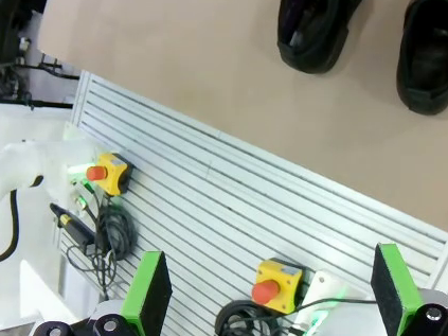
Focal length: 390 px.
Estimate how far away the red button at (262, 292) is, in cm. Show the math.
True size ≈ 4.9 cm
Edges: (252, 298), (278, 285)
Size in the image = √((278 − 252)² + (298 − 285)²) = 29 px
Distance from the camera = focal length × true size / size in the image = 390 × 4.9 / 29 = 65.9 cm
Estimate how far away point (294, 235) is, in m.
0.694
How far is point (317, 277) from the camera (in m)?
0.664
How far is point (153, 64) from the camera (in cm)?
67.7
